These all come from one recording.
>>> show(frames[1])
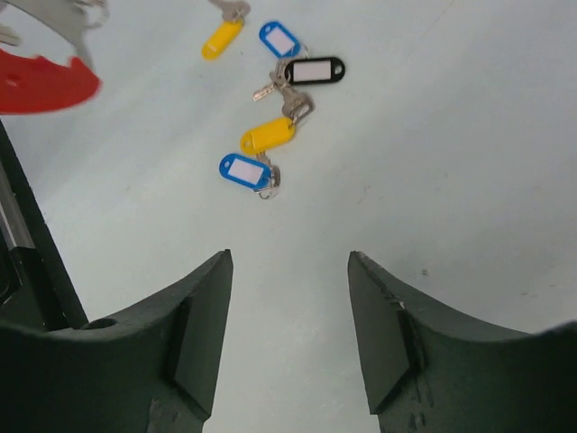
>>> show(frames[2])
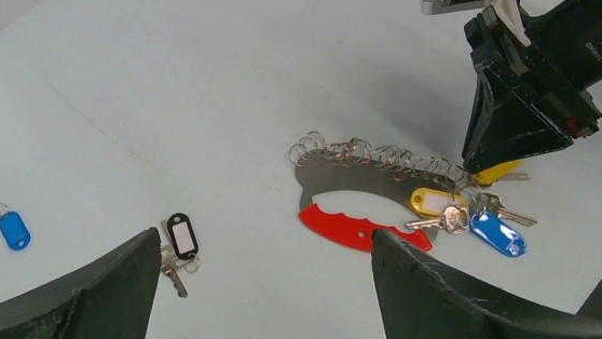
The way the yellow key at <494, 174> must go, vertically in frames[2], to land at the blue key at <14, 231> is down.
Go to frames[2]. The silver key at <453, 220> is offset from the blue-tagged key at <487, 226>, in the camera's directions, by 1.0 inches left, 0.2 inches up and 0.3 inches forward.
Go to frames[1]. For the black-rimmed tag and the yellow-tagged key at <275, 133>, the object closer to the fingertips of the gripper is the yellow-tagged key.
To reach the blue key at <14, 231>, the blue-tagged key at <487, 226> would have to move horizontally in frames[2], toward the left.
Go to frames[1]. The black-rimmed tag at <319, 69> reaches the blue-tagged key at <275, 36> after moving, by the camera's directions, 1.4 inches left, 1.6 inches up and 1.0 inches forward.
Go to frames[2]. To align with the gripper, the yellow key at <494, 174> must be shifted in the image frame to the left.
